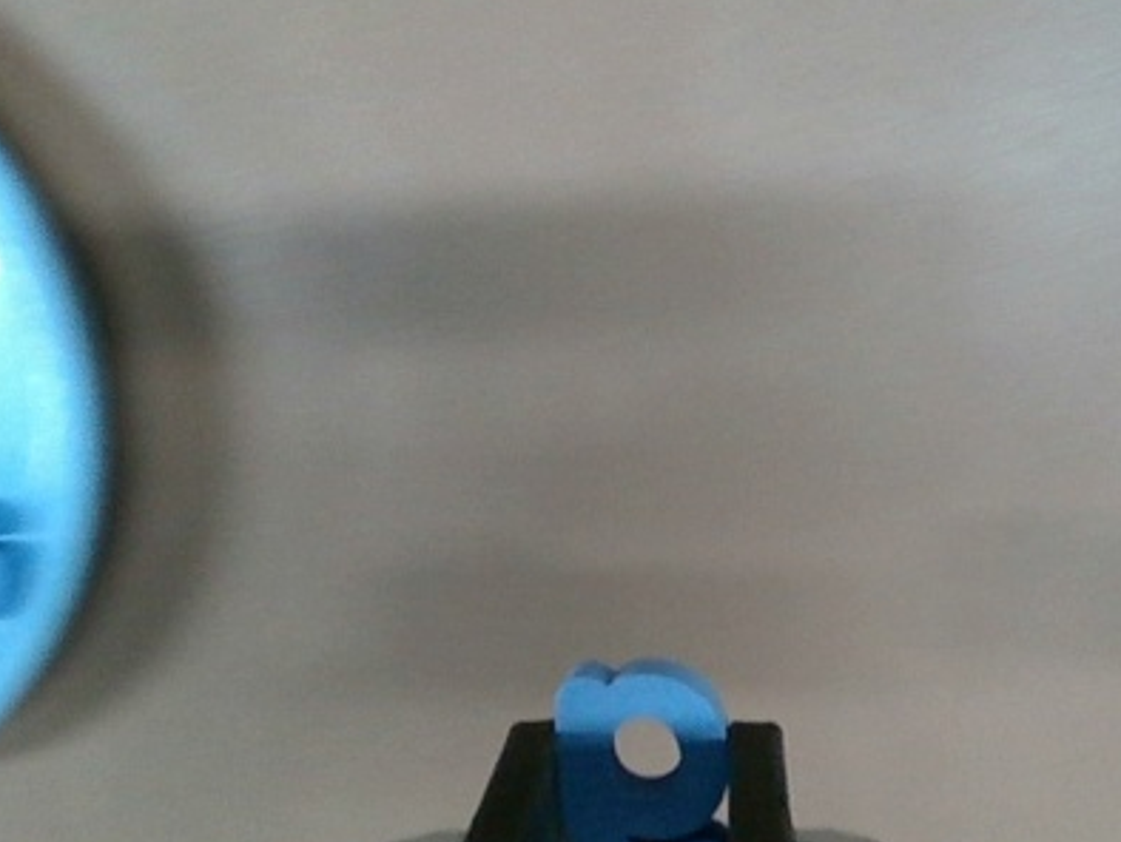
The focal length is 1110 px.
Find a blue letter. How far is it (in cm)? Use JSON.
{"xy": [644, 814], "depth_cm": 14.0}
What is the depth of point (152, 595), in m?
0.26
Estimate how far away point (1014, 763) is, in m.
0.25
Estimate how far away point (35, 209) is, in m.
0.25
